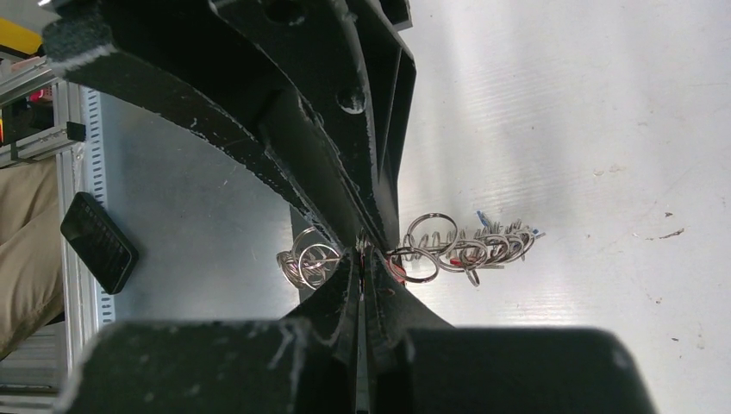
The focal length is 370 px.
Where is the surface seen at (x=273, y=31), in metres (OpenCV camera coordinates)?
(-0.019, -0.037, 0.076)

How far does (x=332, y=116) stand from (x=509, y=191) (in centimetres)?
28.5

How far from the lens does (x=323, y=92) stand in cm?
9.4

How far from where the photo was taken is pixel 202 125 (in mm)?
105

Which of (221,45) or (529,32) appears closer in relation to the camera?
(221,45)

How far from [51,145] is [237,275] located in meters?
0.420

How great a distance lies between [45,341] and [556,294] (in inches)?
30.42

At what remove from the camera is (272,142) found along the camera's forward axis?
4.43 inches

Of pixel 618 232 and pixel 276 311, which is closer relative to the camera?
pixel 618 232

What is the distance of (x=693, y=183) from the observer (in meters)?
0.295

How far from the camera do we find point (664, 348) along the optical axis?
0.981 feet

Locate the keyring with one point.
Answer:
(483, 250)

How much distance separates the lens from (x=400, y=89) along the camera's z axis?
14.4 cm

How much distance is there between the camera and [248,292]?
45.9 cm

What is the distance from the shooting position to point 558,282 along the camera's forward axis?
0.330 meters

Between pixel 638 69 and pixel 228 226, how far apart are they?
0.459 metres

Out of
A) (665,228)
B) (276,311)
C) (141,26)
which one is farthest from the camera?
(276,311)

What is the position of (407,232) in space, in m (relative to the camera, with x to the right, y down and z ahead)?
(0.042, 0.023, 0.383)
